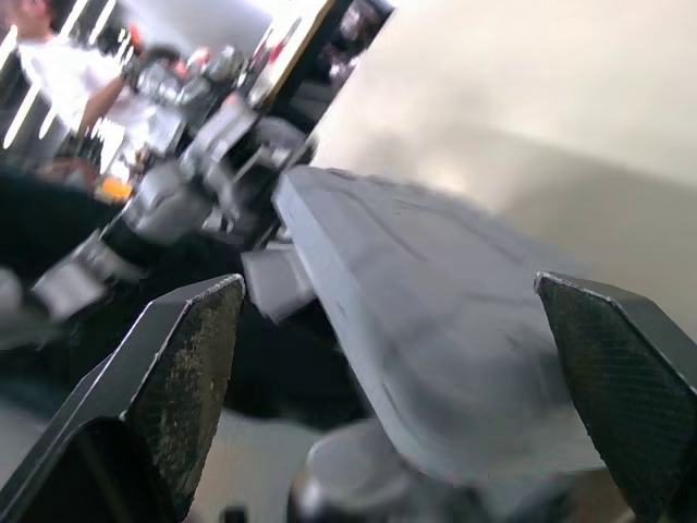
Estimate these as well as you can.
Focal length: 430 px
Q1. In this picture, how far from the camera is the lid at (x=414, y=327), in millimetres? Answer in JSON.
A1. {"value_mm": 94}

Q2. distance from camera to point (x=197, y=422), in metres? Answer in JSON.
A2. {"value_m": 0.07}

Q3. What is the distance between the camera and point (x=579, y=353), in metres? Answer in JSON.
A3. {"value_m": 0.08}

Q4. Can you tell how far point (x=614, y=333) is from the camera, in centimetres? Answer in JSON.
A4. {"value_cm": 7}

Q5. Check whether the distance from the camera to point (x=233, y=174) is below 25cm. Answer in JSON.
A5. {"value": false}

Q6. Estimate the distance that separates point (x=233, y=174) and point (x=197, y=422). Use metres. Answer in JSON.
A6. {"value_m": 0.26}

